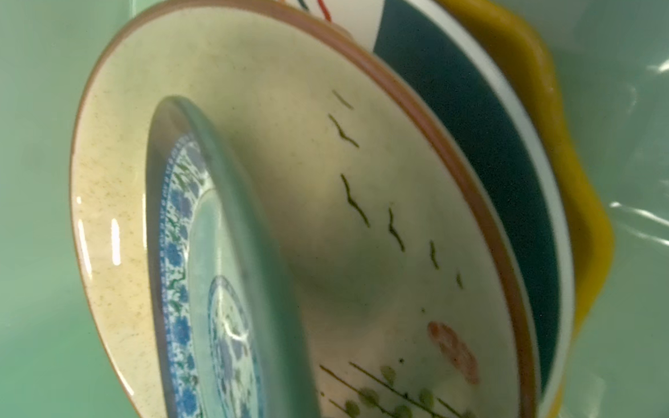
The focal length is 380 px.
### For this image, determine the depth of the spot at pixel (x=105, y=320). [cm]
16.1 centimeters

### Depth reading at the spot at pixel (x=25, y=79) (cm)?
16.6 centimeters

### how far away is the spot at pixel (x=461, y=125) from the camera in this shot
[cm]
8.6 centimeters

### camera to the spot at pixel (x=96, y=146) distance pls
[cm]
14.0 centimeters

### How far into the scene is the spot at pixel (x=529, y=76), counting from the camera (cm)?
9.1 centimeters

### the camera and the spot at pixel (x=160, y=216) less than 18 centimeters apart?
yes

